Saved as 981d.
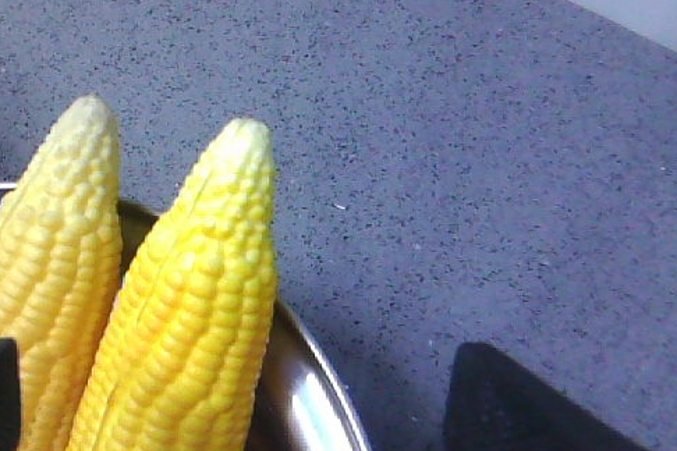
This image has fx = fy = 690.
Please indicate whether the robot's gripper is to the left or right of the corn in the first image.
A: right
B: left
A
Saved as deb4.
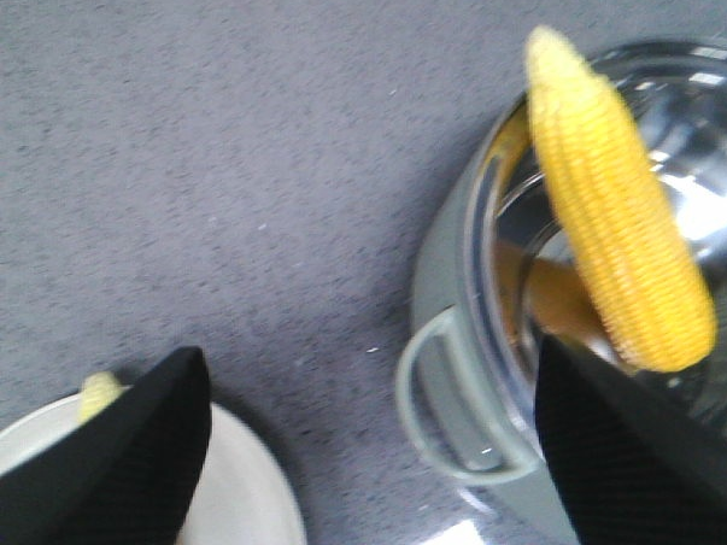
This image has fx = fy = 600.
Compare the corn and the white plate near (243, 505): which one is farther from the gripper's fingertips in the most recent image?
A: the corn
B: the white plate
B
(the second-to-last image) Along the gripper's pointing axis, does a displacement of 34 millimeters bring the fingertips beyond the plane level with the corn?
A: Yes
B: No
B
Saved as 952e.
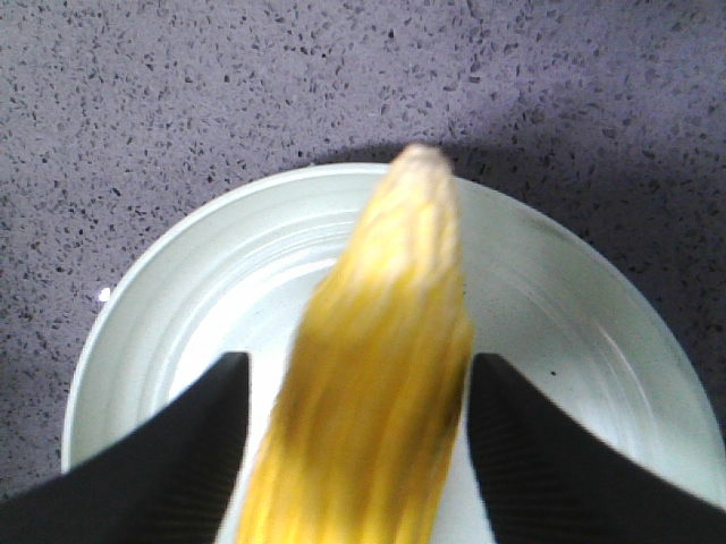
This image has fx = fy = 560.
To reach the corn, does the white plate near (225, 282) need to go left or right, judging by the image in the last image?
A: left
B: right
B
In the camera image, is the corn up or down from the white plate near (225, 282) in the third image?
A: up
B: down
B
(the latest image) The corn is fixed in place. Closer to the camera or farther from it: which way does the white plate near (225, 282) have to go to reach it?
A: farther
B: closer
B
